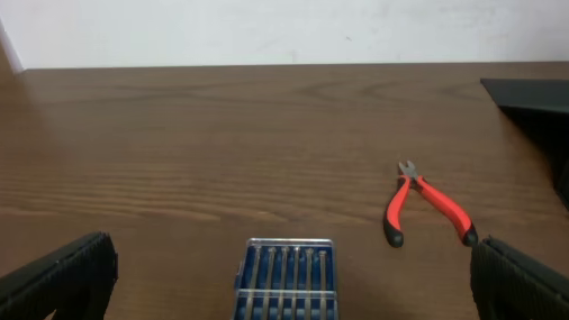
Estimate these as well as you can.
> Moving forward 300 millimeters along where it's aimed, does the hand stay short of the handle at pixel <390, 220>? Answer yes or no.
No.
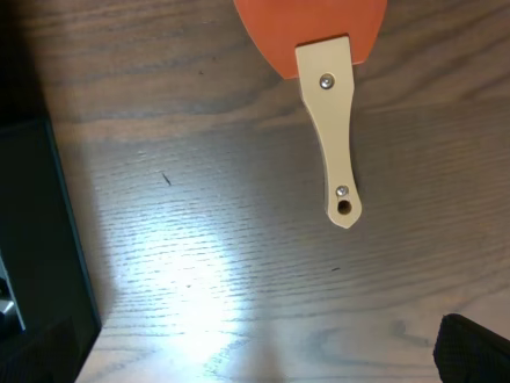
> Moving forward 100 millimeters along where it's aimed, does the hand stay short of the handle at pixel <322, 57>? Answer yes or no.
Yes.
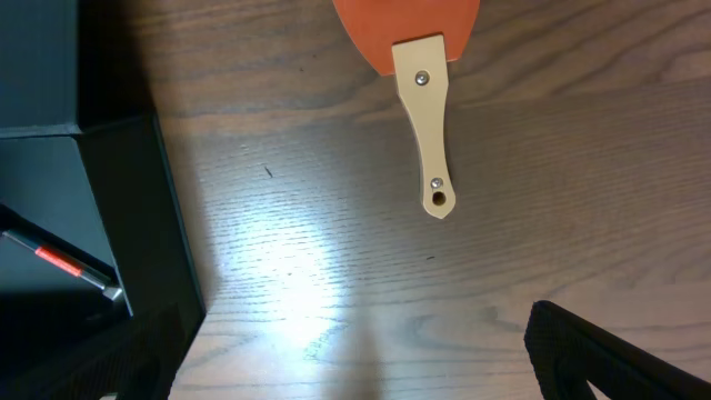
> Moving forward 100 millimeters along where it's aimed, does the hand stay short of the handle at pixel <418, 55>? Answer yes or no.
Yes.
